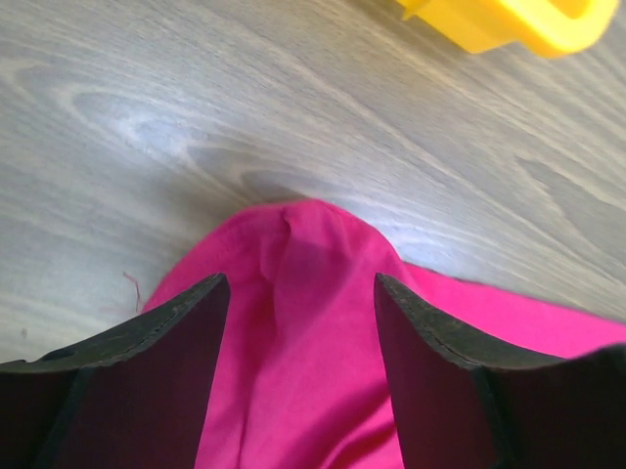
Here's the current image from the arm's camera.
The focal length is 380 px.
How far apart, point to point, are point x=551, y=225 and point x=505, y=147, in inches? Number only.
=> 2.4
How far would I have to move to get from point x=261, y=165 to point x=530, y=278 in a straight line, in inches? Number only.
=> 7.1
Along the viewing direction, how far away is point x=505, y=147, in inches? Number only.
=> 8.6
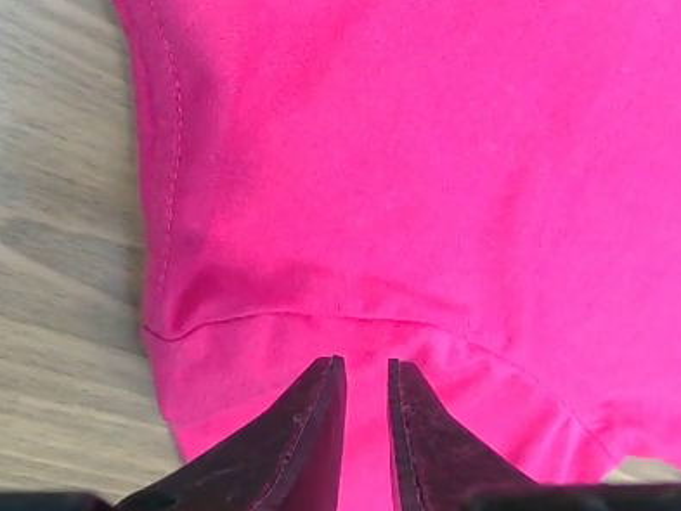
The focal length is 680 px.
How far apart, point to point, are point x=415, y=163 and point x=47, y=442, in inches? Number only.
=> 5.3
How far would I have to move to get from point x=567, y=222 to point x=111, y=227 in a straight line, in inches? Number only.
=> 5.7
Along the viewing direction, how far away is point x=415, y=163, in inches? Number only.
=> 8.0
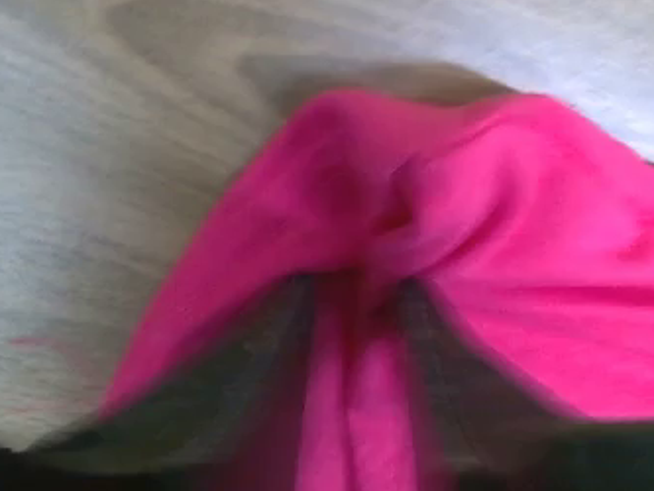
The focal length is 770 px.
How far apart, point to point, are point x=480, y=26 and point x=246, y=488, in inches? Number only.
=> 3.8
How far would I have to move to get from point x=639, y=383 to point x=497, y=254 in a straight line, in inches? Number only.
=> 2.0
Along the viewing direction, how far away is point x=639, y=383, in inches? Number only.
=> 6.8
